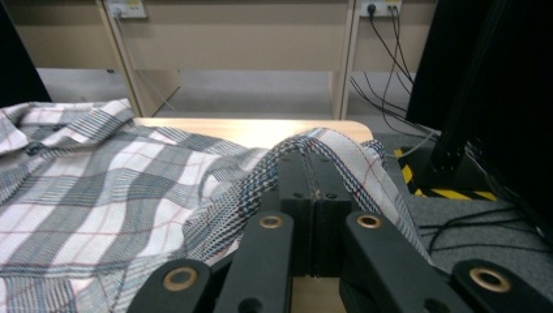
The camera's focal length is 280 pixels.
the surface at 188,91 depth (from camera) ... 2.11 m
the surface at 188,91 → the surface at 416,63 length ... 1.53 m
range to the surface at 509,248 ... 0.97 m
